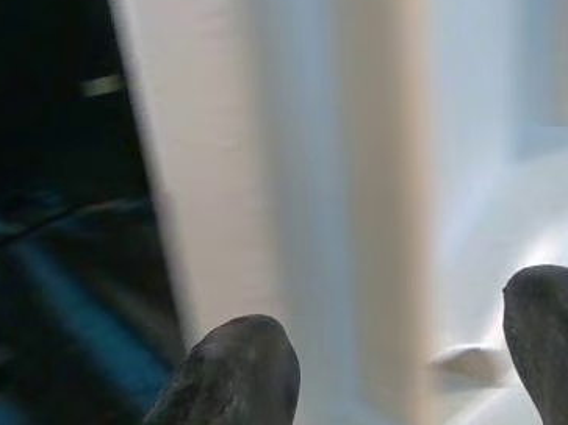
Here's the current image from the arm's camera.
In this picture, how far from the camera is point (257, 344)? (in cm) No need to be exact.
about 8 cm
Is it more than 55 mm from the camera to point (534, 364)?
yes
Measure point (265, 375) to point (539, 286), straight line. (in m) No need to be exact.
about 0.04 m
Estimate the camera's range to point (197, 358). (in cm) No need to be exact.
about 8 cm
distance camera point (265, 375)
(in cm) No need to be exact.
about 8 cm
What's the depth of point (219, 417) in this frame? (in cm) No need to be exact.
about 7 cm
